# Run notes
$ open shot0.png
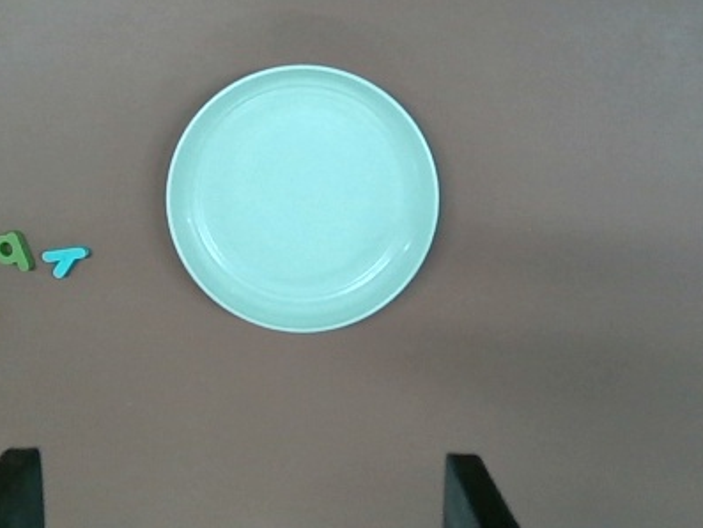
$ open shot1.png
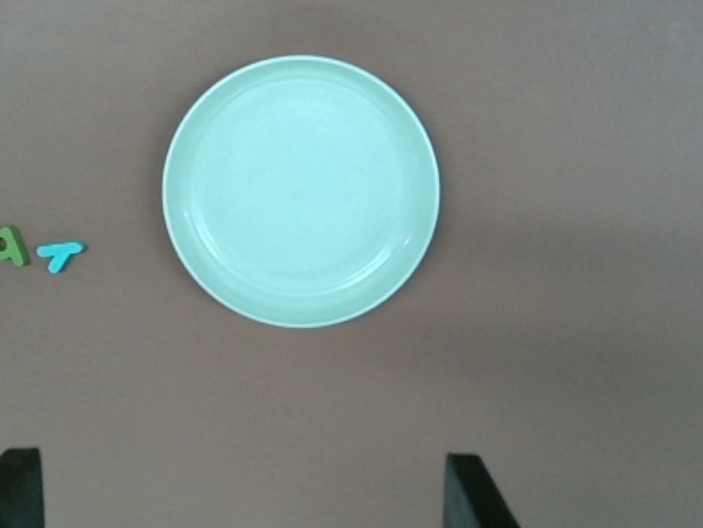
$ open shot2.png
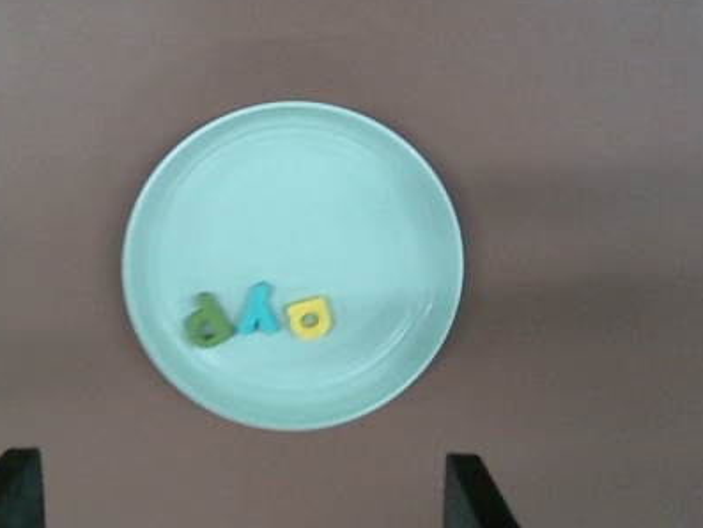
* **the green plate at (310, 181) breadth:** 19.8 cm
